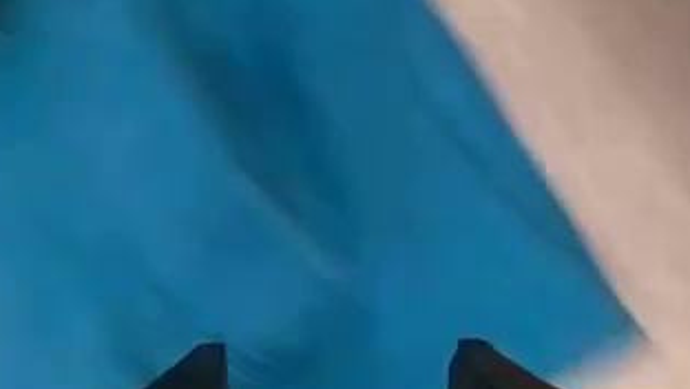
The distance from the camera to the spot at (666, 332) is 200 millimeters.
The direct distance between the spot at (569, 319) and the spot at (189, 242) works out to 105 millimeters.
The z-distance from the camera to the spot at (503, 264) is 200 millimeters.
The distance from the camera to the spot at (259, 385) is 188 millimeters.
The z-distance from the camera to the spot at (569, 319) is 198 millimeters.
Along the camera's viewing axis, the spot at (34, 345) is 186 millimeters out.
